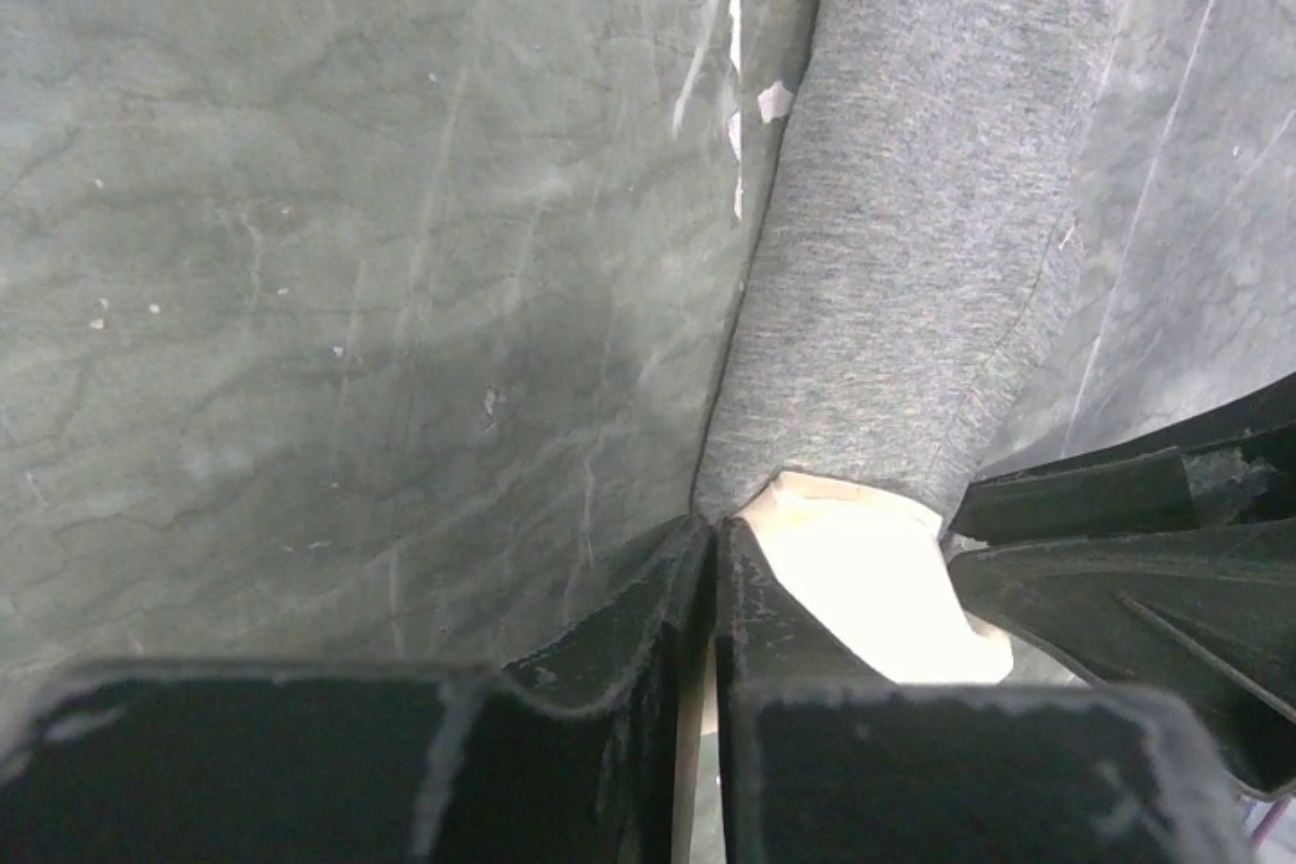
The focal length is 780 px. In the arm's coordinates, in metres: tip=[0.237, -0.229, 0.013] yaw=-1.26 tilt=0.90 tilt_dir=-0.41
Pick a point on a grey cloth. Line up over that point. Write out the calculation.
Grey cloth: pixel (917, 260)
Going straight down, the gripper lands at: (697, 521)
Gap right in the picture ≈ 0.045 m
Gap up in the picture ≈ 0.050 m
Picture right, in the arm's axes = (cos(yaw), sin(yaw)) = (cos(-1.26), sin(-1.26)) = (0.306, -0.952)
Picture up, in the arm's axes = (-sin(yaw), cos(yaw)) = (0.952, 0.306)
Move = gap right · picture right + gap up · picture up = 0.045 · (0.306, -0.952) + 0.050 · (0.952, 0.306) = (0.061, -0.028) m
Goal = tip + move = (0.237, -0.229) + (0.061, -0.028) = (0.298, -0.257) m
Length of the move = √(0.061² + (-0.028)²) = 0.067 m
Lined up already (within 0.02 m)? 0.067 ≥ 0.02, so no
